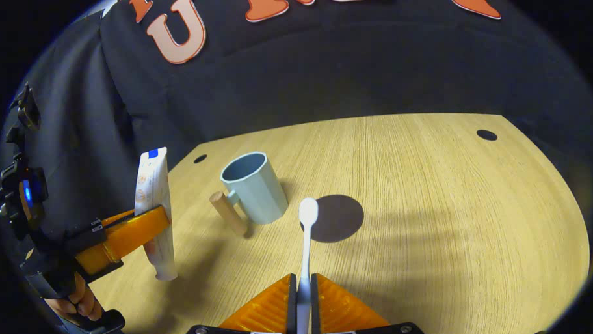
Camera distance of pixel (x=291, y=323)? Approximately 7.1 cm.
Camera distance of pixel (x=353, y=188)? Approximately 30.0 cm.
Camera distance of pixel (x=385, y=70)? Approximately 42.0 cm.
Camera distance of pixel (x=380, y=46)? Approximately 37.6 cm.
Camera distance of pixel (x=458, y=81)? Approximately 34.6 cm.
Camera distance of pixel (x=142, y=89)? Approximately 62.2 cm.
